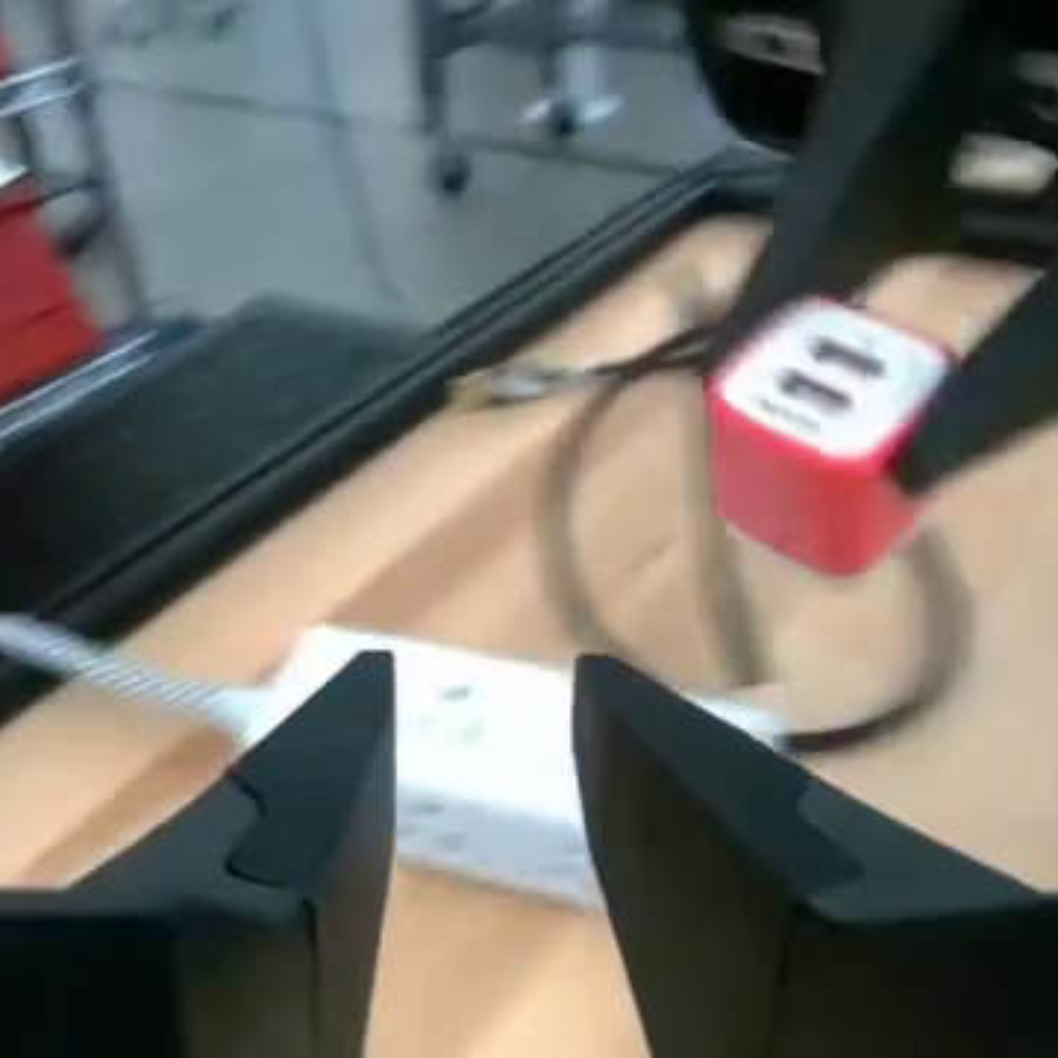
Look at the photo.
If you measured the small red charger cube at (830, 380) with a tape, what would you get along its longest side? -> 1.6 in
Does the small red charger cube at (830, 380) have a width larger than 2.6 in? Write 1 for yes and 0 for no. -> 0
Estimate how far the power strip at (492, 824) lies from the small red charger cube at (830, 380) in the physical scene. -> 5.4 in
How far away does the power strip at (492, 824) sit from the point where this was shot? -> 9.2 in
